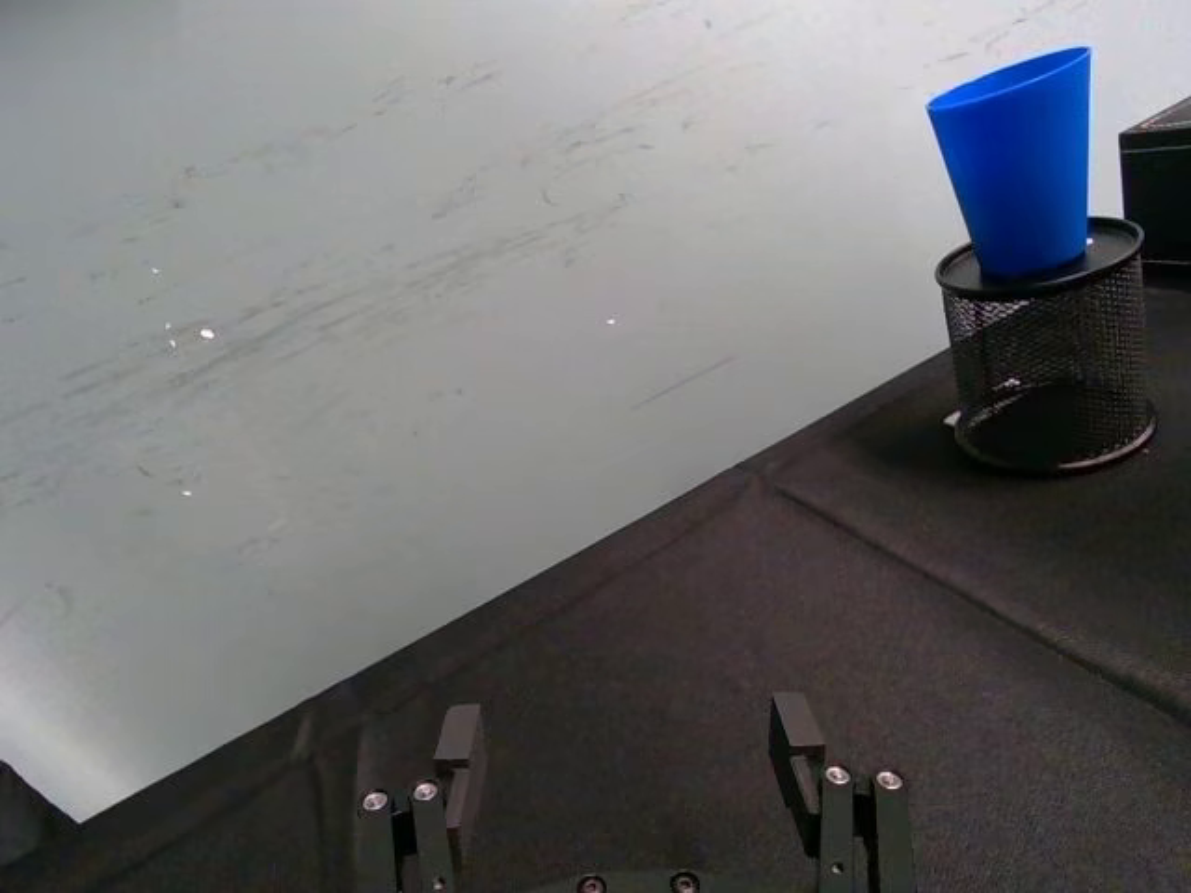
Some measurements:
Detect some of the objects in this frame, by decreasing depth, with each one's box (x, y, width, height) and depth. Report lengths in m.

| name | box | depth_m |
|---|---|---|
| black mesh pen holder | [936, 218, 220, 256] | 0.330 |
| blue plastic cup | [927, 47, 164, 230] | 0.300 |

